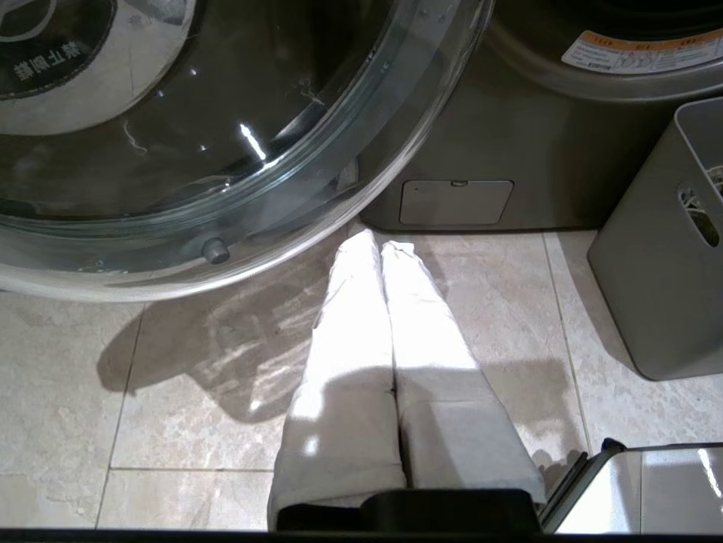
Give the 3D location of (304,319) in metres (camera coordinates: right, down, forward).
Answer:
(-0.092, 0.075, 0.771)

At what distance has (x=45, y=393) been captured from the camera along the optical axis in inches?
27.70

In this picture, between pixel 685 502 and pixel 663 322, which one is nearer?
pixel 685 502

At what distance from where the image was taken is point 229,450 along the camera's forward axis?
0.670 meters

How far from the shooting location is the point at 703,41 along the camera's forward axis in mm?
585

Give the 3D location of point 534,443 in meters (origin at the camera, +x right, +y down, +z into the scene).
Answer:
(0.236, 0.237, 0.685)

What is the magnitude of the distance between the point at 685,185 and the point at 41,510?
2.939 ft

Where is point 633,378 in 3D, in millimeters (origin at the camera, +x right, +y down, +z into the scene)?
(394, 156, 732)

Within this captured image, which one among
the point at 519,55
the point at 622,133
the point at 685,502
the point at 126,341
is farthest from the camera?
the point at 126,341

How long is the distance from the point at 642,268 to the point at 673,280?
59mm

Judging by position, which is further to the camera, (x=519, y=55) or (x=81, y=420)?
(x=81, y=420)

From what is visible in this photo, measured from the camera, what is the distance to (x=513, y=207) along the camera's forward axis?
77.9 centimetres

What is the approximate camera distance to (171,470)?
65.4 centimetres

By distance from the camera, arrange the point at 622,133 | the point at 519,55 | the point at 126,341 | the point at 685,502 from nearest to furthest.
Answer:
the point at 685,502, the point at 519,55, the point at 622,133, the point at 126,341

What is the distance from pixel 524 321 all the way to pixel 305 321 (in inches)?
13.43

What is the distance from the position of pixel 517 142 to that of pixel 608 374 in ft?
1.193

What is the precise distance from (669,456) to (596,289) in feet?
1.334

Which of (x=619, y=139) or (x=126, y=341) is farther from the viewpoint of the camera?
(x=126, y=341)

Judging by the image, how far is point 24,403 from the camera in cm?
69.6

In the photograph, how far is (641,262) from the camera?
67.6cm

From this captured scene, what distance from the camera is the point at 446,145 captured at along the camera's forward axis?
25.98 inches

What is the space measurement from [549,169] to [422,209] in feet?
0.622

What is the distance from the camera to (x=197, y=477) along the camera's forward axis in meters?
0.651
